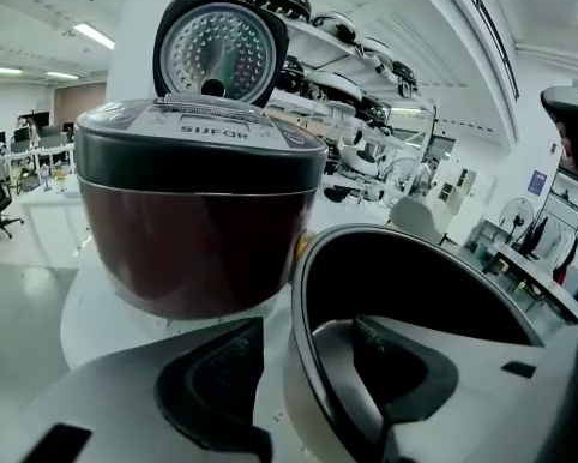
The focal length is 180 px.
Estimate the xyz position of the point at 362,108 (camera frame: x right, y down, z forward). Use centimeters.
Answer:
(49.9, -86.6, 106.8)

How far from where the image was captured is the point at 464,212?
3.055m

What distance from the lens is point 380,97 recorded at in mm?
1475

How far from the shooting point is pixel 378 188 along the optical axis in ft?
4.522

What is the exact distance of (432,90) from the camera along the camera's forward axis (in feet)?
7.513

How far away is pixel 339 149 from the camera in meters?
1.303

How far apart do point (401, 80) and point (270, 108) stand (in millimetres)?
1048

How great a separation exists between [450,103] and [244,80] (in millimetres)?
4487

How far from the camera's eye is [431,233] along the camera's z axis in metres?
1.109

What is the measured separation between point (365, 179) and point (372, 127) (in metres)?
0.407

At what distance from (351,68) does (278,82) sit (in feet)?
2.427

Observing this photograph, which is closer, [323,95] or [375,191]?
[323,95]

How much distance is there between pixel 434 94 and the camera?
2.359 meters

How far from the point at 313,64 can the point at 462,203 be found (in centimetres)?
424.8

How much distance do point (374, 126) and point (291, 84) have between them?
2.083 ft

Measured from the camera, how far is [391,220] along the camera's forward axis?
138.2 cm

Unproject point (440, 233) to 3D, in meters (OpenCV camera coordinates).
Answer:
(1.138, 0.012, 1.109)

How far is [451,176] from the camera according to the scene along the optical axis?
3249 millimetres

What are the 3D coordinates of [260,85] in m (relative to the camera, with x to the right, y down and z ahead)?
(-0.069, -0.325, 0.344)
